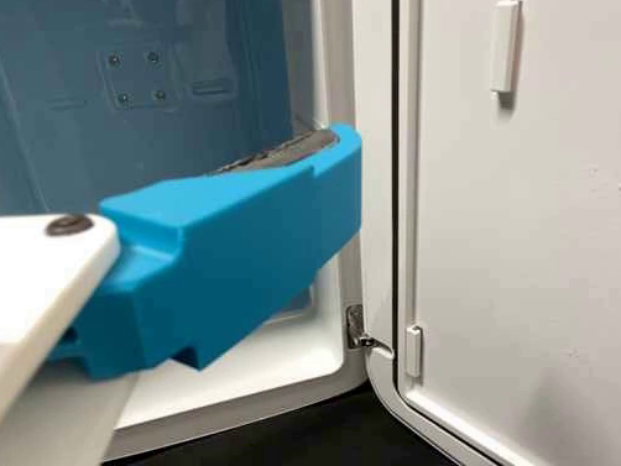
Tell me how far into the scene the blue chamber seen at <132, 64> sits, measured from the camera. Measure in centimeters.
Answer: 45.7 centimetres
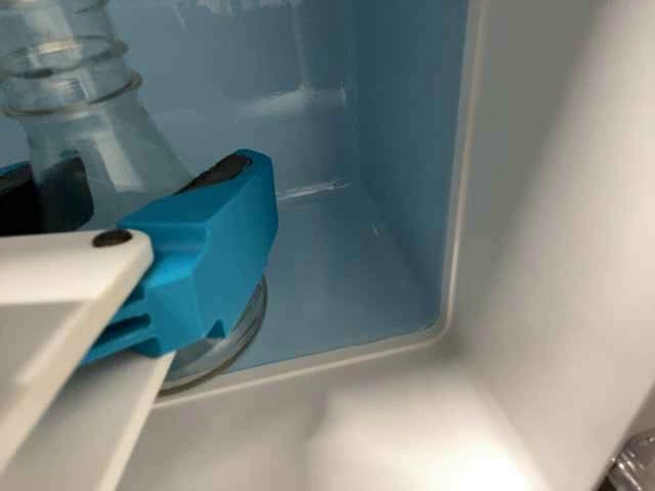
Tell me how far into the scene the surface at <321, 38> sits, measured from the camera. Measure in centimeters.
Answer: 22.7 centimetres
